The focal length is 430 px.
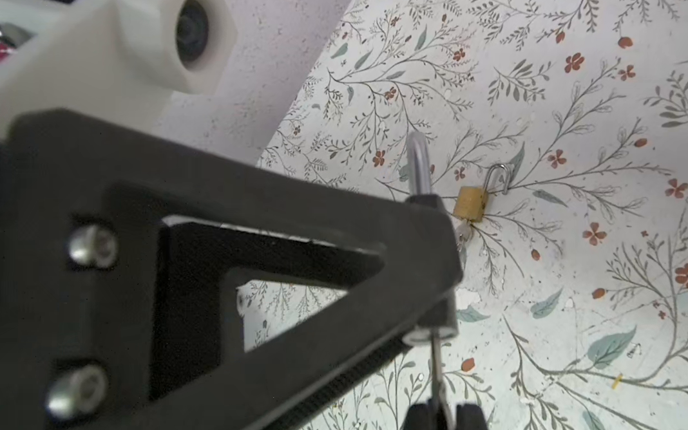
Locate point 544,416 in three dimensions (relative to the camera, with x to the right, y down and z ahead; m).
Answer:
(0.119, 0.112, 0.243)

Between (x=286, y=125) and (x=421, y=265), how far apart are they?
1.803 ft

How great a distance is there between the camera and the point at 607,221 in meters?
0.246

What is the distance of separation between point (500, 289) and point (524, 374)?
55mm

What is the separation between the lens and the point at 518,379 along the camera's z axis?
26.2cm

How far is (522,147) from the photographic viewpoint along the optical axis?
0.315 meters

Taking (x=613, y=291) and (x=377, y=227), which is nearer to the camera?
(x=377, y=227)

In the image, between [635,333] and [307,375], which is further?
[635,333]

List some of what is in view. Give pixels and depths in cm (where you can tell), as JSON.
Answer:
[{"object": "small brass lock", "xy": [471, 201], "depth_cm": 32.3}, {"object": "key", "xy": [436, 369]}]

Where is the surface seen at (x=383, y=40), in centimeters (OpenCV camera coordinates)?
(5.0, -19.8, 51.4)

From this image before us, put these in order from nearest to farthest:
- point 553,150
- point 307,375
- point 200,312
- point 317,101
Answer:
point 307,375, point 200,312, point 553,150, point 317,101

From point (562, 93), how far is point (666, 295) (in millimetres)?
161

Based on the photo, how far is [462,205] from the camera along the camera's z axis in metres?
0.327

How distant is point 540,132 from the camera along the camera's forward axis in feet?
1.005

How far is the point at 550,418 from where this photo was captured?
24.0cm

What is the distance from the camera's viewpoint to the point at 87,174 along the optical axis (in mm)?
86

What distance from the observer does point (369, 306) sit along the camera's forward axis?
84 mm

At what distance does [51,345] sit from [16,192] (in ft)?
0.078
